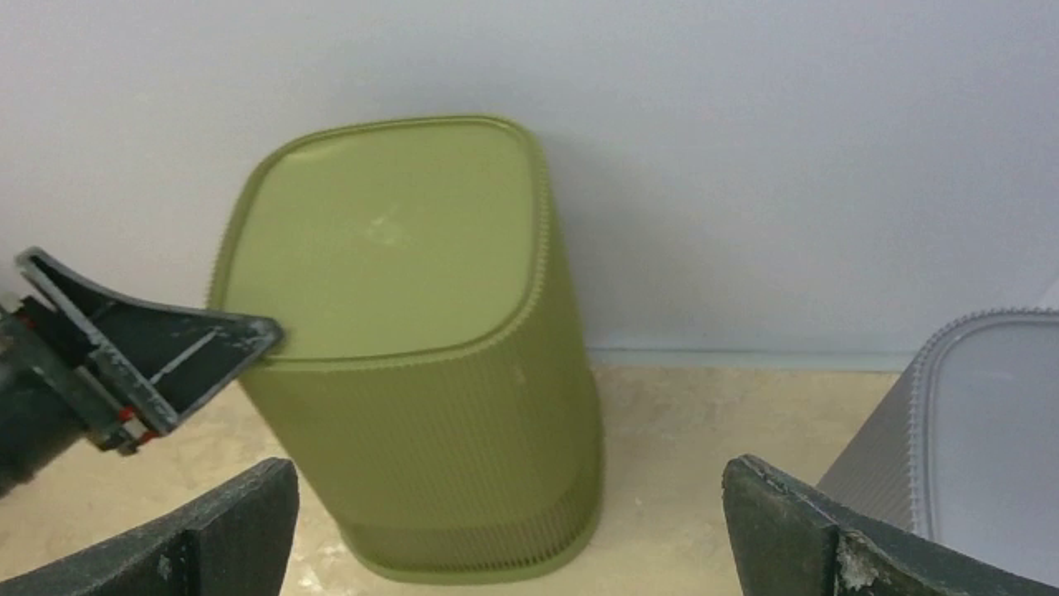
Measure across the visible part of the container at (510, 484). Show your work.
Physical size ≈ 36.9 cm
Edges: (352, 126), (455, 583)
Apparent size = √((455 - 352)² + (583 - 126)²) = 468 px
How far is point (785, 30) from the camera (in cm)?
43.5
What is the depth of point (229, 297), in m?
0.417
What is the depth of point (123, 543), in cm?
9.7
